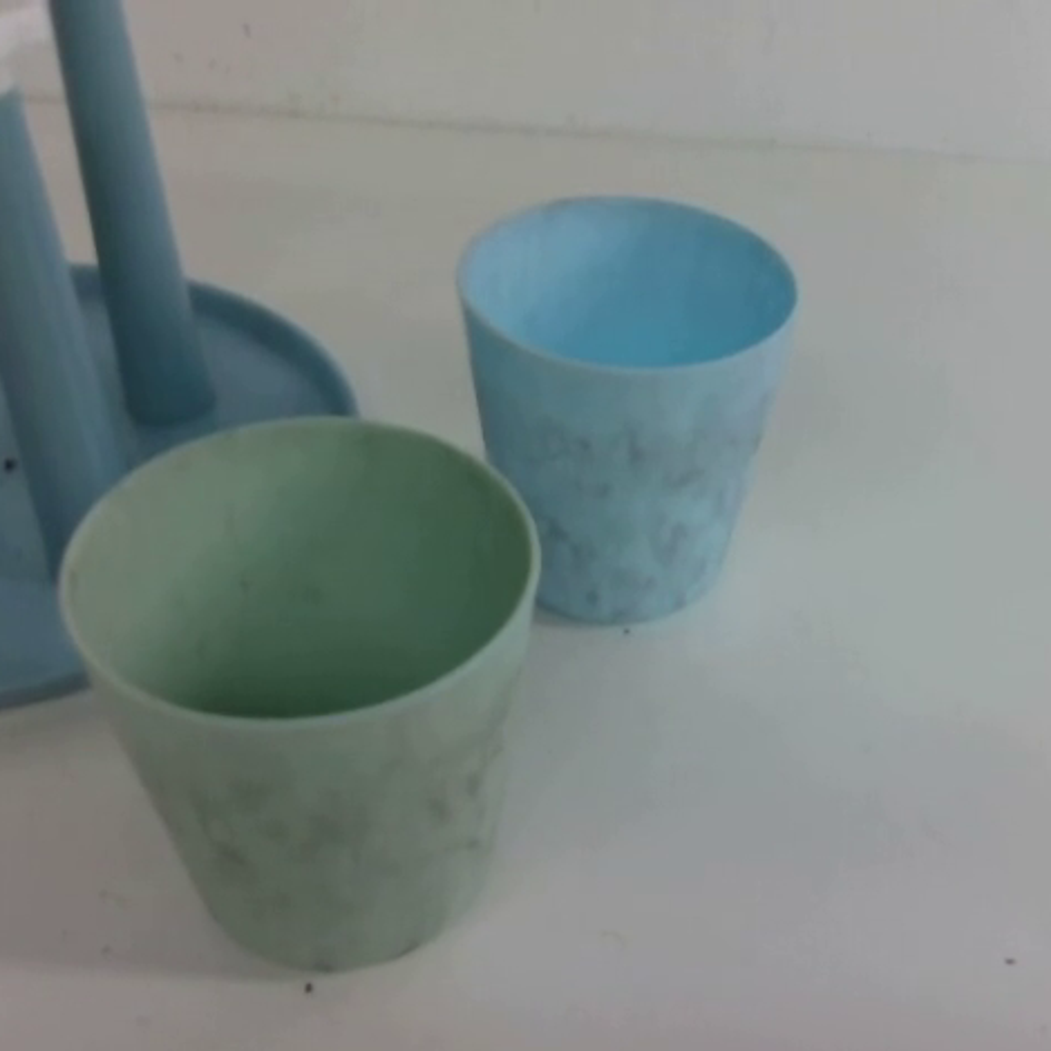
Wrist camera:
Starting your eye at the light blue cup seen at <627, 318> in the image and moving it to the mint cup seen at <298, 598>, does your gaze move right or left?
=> left
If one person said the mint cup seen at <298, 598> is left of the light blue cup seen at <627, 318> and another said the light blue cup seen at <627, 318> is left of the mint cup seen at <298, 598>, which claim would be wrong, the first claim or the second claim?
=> the second claim
